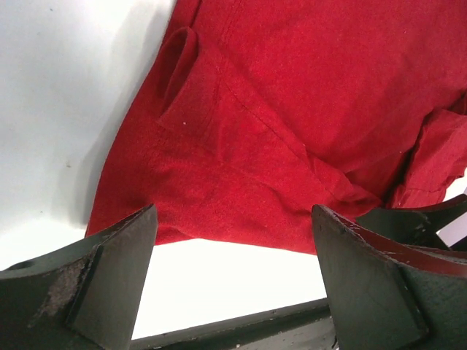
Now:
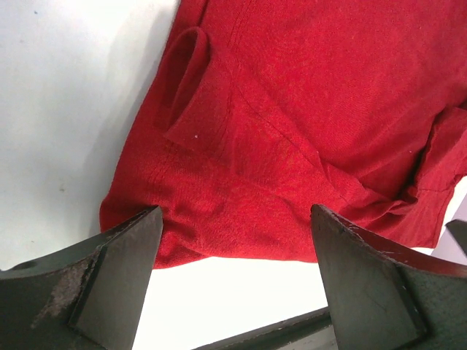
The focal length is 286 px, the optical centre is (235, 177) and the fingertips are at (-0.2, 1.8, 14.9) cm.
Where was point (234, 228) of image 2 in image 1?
[223, 213]
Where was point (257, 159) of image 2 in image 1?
[244, 148]
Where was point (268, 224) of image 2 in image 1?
[256, 211]
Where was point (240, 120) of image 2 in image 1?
[227, 111]
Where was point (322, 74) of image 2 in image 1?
[308, 72]
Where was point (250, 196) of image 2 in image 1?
[238, 183]
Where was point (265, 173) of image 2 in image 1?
[251, 162]
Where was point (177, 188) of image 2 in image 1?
[168, 172]
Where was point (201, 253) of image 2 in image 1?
[190, 235]
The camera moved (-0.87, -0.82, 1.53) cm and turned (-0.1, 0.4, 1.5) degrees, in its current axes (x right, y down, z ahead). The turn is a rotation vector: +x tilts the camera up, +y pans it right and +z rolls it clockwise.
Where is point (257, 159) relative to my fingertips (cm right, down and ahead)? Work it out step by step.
In image 1: (244, 148)
Lens distortion: small
Corrected for the turn = (244, 148) rotated by (0.1, -0.4, -1.5) degrees = (241, 147)
Disparity in x = 241 - 257 = -16 px
Pixels from centre = 241 - 235 = 6 px
Depth = (focal length * move right - pixels from centre * move ahead) / disparity = (286 * (-0.87) - 6 * 1.53) / (-16) = (-248.82 - 9.18) / (-16) = -258 / (-16) = 16.1 cm
Right of the camera = (x - centre x) * depth / focal length = (257 - 235) * 16.1 / 286 = 1.2 cm
Down from the camera = (y - centre y) * depth / focal length = (159 - 177) * 16.1 / 286 = -1.0 cm
Offset = (right, down, depth) - fingertips = (1.2, -1.0, 16.1) - (-0.2, 1.8, 14.9) = (1.4, -2.8, 1.2) cm
Between the fingers? no
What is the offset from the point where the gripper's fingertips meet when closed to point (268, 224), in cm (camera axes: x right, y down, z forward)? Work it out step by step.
In image 1: (256, 211)
Lens distortion: small
Corrected for the turn = (256, 211) rotated by (0.1, -0.4, -1.5) degrees = (255, 210)
Disparity in y = 210 - 224 = -14 px
Pixels from centre = 210 - 177 = 33 px
Depth = (focal length * move down - pixels from centre * move ahead) / disparity = (286 * (-0.82) - 33 * 1.53) / (-14) = (-234.52 - 50.49) / (-14) = -285.01 / (-14) = 20.4 cm
Right of the camera = (x - centre x) * depth / focal length = (268 - 235) * 20.4 / 286 = 2.4 cm
Down from the camera = (y - centre y) * depth / focal length = (224 - 177) * 20.4 / 286 = 3.4 cm
Offset = (right, down, depth) - fingertips = (2.4, 3.4, 20.4) - (-0.2, 1.8, 14.9) = (2.6, 1.6, 5.5) cm
Between the fingers? no
